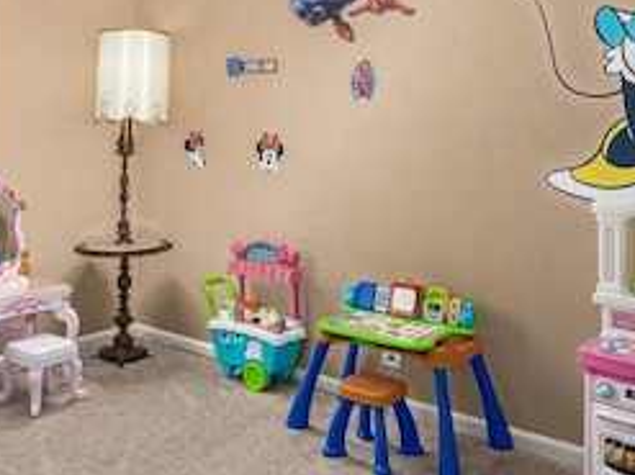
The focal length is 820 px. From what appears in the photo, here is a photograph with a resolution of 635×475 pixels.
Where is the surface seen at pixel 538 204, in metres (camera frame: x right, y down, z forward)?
(0.75, -0.13, 2.94)

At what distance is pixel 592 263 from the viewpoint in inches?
113

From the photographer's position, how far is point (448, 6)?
304cm

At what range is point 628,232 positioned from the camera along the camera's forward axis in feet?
9.09

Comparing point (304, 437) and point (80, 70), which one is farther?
point (80, 70)

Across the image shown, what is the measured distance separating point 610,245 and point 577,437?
2.33ft

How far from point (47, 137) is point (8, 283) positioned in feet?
2.50

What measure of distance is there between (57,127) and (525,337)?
2.29 m

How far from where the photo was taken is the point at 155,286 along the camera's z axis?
13.9ft

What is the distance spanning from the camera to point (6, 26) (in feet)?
11.5

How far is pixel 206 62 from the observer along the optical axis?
382 centimetres

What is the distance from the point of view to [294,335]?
140 inches

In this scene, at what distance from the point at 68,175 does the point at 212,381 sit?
1.21 metres

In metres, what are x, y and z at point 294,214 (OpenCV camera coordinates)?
(-0.11, -0.11, 3.62)

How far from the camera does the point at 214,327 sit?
3663 millimetres

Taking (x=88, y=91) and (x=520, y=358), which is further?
(x=88, y=91)

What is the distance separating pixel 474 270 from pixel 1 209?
6.67 ft

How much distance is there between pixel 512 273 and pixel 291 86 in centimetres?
122

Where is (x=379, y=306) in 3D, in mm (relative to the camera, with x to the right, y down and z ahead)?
(224, 252, 3277)

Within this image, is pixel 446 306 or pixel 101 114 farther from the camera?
pixel 101 114

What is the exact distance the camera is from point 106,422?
10.4 feet
